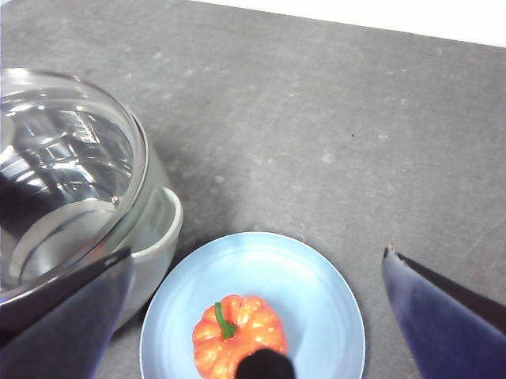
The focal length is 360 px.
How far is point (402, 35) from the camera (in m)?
0.630
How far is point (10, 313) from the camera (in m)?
0.080
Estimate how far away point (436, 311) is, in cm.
9.8
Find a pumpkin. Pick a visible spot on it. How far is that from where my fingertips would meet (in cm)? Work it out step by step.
Where the fingertips would meet: pixel (259, 257), depth ≈ 13.4 cm
Pumpkin: pixel (238, 335), depth ≈ 28.7 cm
Ahead = object depth - fingertip depth = 28.7 - 13.4 = 15.3 cm
Right of the fingertips ≈ -1.7 cm
Down from the fingertips ≈ 9.3 cm
Straight-line distance = √(ahead² + right² + down²) = √(15.3² + (-1.7)² + 9.3²) = 18.0 cm
